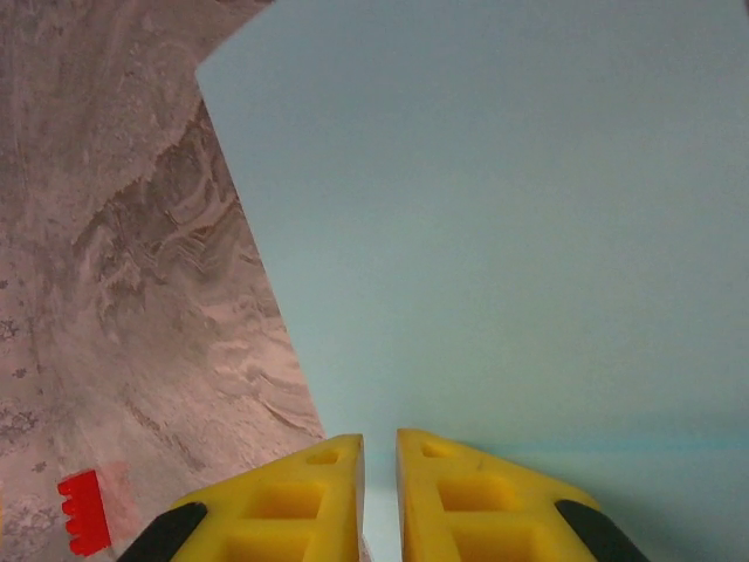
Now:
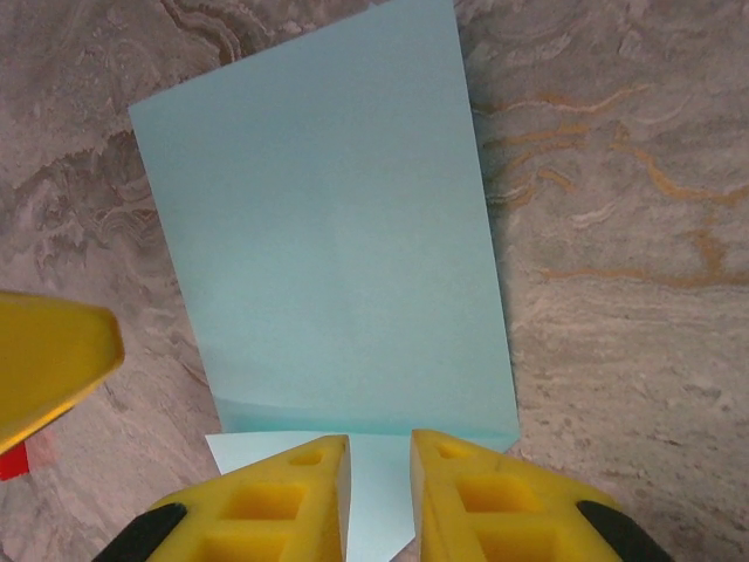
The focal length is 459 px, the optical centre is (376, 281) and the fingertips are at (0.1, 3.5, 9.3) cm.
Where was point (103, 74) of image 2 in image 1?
[144, 91]
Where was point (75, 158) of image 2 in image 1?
[125, 193]
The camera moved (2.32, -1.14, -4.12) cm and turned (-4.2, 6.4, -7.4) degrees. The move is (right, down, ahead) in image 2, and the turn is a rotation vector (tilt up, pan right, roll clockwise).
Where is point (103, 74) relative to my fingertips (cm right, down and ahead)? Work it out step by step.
In image 1: (144, 91)
Lens distortion: small
With the camera's turn undone = (144, 91) rotated by (4.2, -6.4, 7.4) degrees = (97, 1)
Parallax in y = 1 - 74 = -73 px
Pixels from centre = 1 - 281 = -280 px
Depth = (focal length · move down - pixels from centre · move ahead) / parallax = (459 · (-1.14) - (-280) · (-4.12)) / (-73) = (-523.26 - 1153.6) / (-73) = -1676.86 / (-73) = 23.0 cm
Right of the camera ≈ -13.9 cm
Down from the camera ≈ -10.5 cm
Offset = (right, down, depth) - fingertips = (-13.9, -10.5, 23.0) - (0.1, 3.5, 9.3) = (-14.0, -14.0, 13.7) cm
Between the fingers? no
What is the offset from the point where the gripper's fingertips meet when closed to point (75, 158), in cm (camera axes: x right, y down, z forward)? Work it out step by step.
In image 1: (125, 193)
Lens distortion: small
With the camera's turn undone = (125, 193) rotated by (4.2, -6.4, 7.4) degrees = (65, 112)
Parallax in y = 112 - 158 = -46 px
Pixels from centre = 112 - 281 = -169 px
Depth = (focal length · move down - pixels from centre · move ahead) / parallax = (459 · (-1.14) - (-169) · (-4.12)) / (-46) = (-523.26 - 696.28) / (-46) = -1219.54 / (-46) = 26.5 cm
Right of the camera ≈ -17.6 cm
Down from the camera ≈ -7.2 cm
Offset = (right, down, depth) - fingertips = (-17.6, -7.2, 26.5) - (0.1, 3.5, 9.3) = (-17.7, -10.7, 17.2) cm
Between the fingers? no
